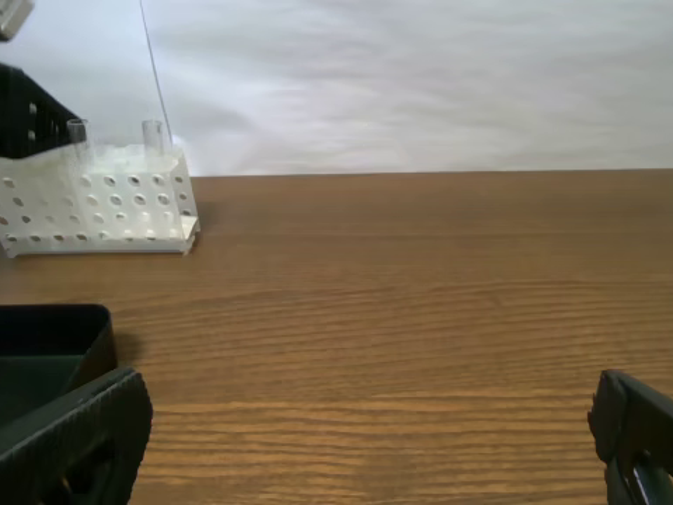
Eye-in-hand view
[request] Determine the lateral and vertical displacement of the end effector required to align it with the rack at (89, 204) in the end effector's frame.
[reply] 0.272 meters left; 0.087 meters down
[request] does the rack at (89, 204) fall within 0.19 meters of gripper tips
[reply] no
